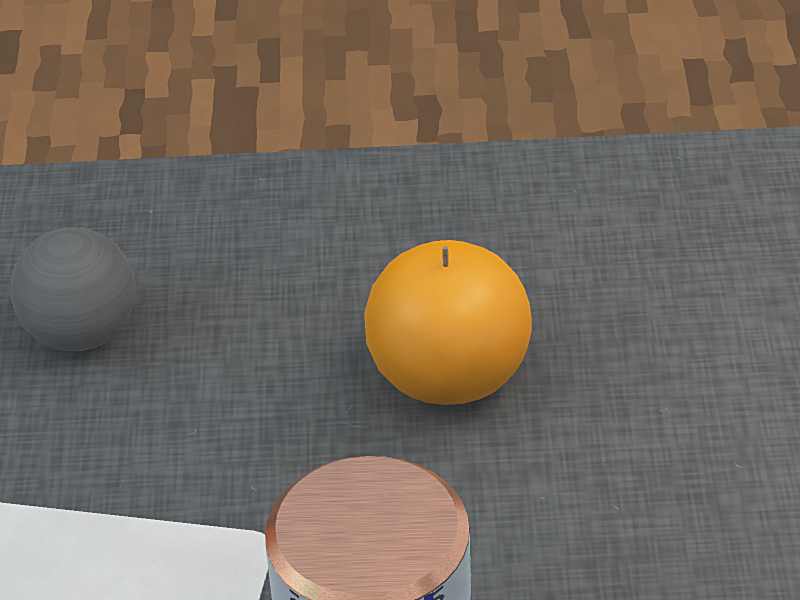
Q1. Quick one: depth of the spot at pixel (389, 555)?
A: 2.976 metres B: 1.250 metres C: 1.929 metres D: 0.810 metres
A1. D

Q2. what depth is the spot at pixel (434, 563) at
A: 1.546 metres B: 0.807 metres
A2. B

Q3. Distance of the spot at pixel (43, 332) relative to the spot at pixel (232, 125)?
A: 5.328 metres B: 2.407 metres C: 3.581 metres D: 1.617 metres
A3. D

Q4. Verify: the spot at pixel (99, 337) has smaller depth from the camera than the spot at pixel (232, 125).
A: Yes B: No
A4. A

